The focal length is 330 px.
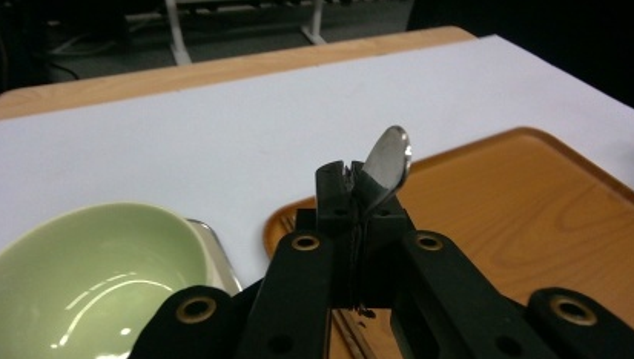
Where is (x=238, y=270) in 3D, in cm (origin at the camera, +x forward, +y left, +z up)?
(25.9, 6.1, -7.1)

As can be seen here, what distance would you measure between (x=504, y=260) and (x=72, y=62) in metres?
1.847

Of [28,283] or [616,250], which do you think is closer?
[28,283]

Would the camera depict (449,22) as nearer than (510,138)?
No

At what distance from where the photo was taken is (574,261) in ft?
0.966

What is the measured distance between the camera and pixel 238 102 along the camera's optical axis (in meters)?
0.408

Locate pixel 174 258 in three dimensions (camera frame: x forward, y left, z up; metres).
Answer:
(0.229, 0.098, -0.055)

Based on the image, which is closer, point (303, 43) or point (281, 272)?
point (281, 272)

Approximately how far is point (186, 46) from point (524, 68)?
1.585m

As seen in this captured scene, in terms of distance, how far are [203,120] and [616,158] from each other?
0.507 meters

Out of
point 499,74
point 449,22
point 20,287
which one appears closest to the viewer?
point 20,287

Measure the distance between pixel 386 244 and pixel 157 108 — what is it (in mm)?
377

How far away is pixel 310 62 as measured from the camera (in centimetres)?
53.2

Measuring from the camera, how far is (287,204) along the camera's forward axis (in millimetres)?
291

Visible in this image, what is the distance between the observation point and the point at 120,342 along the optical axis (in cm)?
20.8

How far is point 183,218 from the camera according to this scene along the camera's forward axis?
8.12 inches

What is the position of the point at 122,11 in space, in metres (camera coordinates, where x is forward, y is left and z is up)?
(1.438, 0.849, 0.732)

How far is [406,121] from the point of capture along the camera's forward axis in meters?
0.418

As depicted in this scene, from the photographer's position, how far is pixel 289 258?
0.223ft

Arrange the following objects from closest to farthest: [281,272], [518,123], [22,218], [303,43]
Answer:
[281,272] → [22,218] → [518,123] → [303,43]

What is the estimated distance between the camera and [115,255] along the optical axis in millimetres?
223

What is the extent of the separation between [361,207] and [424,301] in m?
0.029

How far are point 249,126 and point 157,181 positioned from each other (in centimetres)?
11.7
